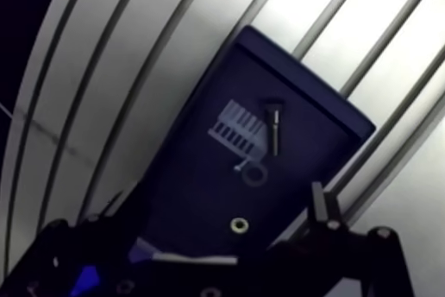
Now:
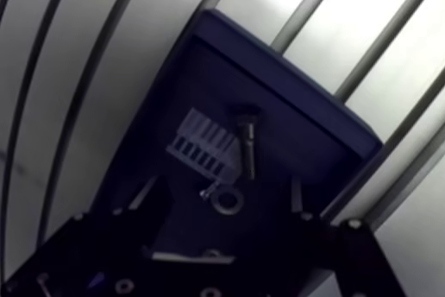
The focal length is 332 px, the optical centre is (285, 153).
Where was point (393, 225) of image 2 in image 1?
[388, 198]
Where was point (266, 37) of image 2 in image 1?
[288, 47]
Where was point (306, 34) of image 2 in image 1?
[319, 45]
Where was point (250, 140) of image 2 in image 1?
[275, 124]
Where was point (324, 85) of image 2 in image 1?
[332, 84]
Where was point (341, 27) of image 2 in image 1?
[344, 40]
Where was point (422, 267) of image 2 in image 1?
[414, 238]
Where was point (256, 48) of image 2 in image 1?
[284, 54]
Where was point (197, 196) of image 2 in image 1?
[231, 171]
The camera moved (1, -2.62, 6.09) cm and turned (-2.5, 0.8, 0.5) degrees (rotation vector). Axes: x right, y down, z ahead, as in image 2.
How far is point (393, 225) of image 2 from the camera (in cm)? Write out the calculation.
In image 1: (388, 198)
Lens distortion: too large to triangulate
Depth by eye ≈ 23.3 cm
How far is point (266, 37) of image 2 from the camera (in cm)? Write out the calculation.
In image 1: (288, 47)
Lens distortion: too large to triangulate
Depth by eye ≈ 18.7 cm
